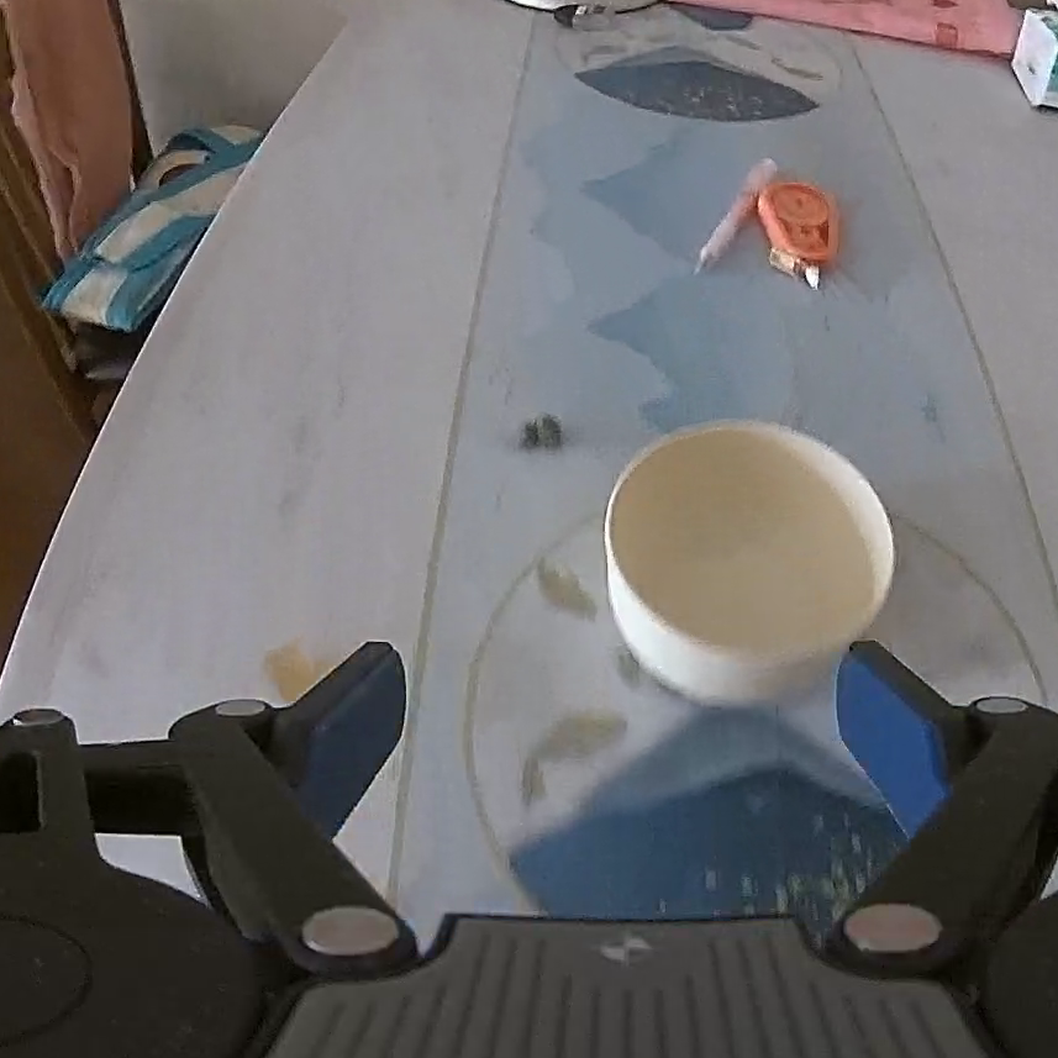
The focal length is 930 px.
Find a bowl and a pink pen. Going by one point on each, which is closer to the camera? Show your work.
Bowl: pixel (745, 537), depth: about 38.2 cm
Pink pen: pixel (758, 180), depth: about 61.2 cm
Comparison: 38.2 < 61.2
Closer to the camera: bowl
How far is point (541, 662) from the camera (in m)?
0.381
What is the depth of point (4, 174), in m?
0.783
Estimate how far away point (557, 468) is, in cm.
44.9
